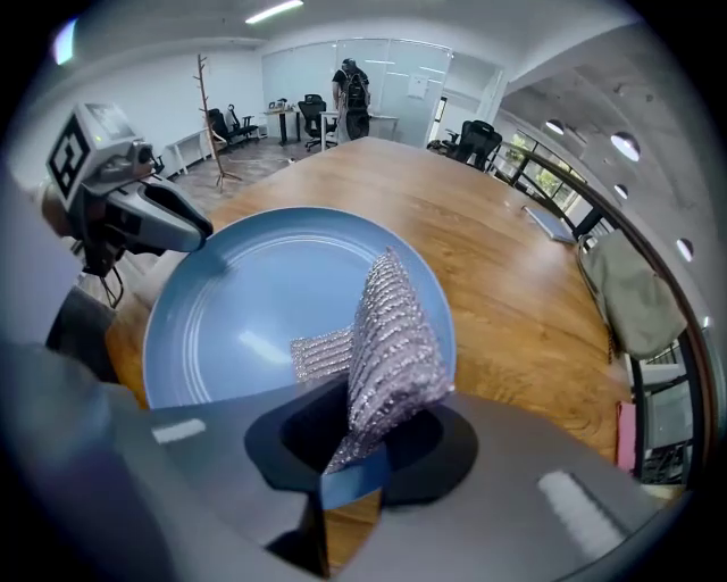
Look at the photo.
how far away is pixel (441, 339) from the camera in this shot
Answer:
It's about 12.0 centimeters away.
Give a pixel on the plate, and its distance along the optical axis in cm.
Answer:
(250, 307), 14.1 centimeters
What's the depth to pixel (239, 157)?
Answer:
Roughly 244.4 centimeters from the viewpoint.
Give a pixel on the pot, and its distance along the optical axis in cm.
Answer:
I can't spot any pot.
